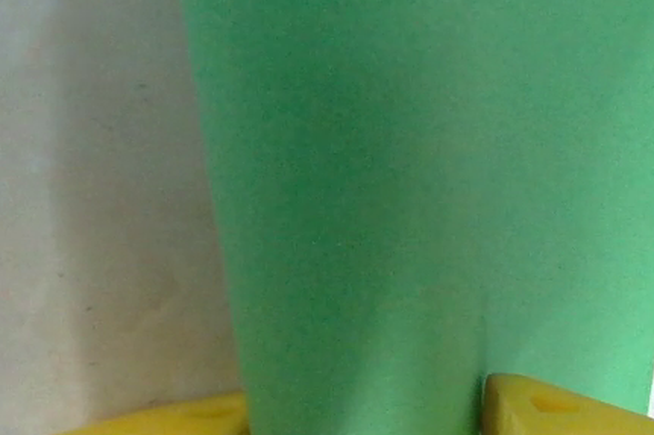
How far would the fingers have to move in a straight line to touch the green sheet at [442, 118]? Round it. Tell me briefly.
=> From the end effector fingertips to the green sheet at [442, 118] it is 5 cm.
